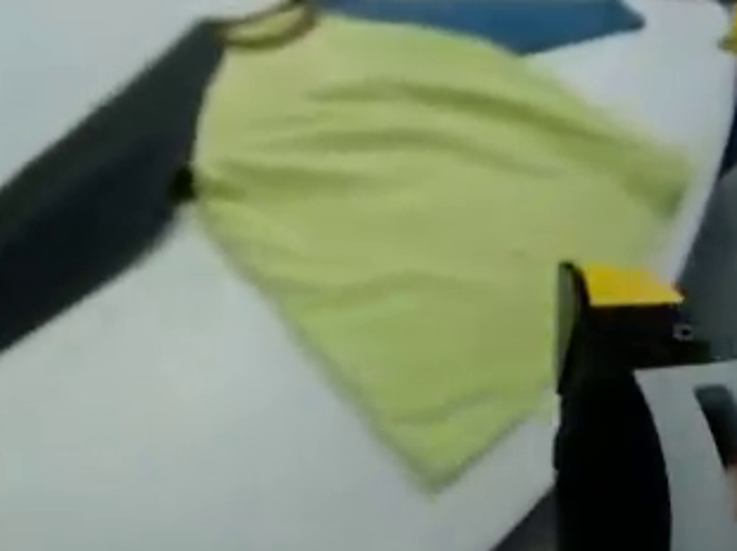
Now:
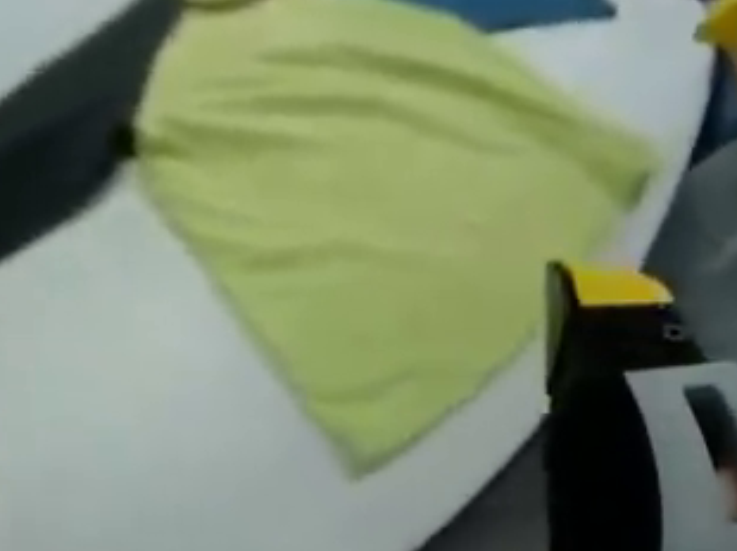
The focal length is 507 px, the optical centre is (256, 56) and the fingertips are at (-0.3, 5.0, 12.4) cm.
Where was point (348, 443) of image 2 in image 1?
[421, 461]
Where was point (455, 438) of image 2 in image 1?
[519, 449]
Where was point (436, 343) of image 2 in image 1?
[498, 361]
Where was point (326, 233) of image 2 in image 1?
[390, 267]
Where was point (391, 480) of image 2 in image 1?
[462, 494]
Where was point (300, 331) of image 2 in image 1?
[372, 361]
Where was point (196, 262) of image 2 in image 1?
[267, 304]
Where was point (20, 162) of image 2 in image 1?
[80, 208]
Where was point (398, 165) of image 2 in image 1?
[449, 194]
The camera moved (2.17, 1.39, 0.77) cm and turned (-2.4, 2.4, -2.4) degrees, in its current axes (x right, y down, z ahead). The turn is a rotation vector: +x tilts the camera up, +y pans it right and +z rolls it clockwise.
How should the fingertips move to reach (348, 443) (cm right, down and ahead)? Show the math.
Match in image 1: (421, 461)
Lens distortion: too large to triangulate
Depth ≈ 18.1 cm
Right of the camera ≈ 4.3 cm
Down from the camera ≈ 18.0 cm
Offset = (right, down, depth) − fingertips = (4.3, 18.0, 18.1) − (-0.3, 5.0, 12.4) = (4.6, 13.0, 5.7) cm
Between the fingers? no
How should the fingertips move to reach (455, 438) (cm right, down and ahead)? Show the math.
Match in image 1: (519, 449)
Lens distortion: too large to triangulate
Depth ≈ 18.1 cm
Right of the camera ≈ 9.8 cm
Down from the camera ≈ 18.8 cm
Offset = (right, down, depth) − fingertips = (9.8, 18.8, 18.1) − (-0.3, 5.0, 12.4) = (10.1, 13.8, 5.7) cm
Between the fingers? no
